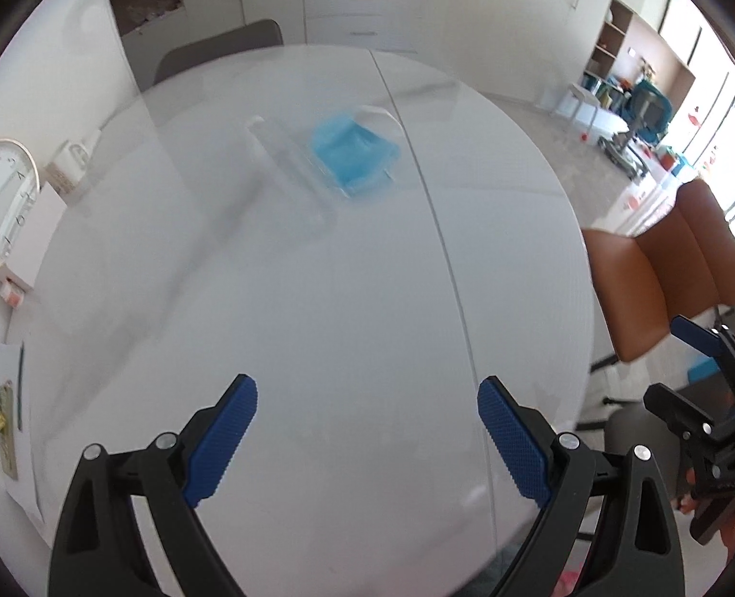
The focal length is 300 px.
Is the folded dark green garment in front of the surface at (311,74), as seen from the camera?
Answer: Not in this picture.
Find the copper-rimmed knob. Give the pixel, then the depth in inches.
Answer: No copper-rimmed knob visible.
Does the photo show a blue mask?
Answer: Yes.
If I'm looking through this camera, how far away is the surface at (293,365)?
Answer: 9.6 in.
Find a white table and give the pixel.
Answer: (324,327)
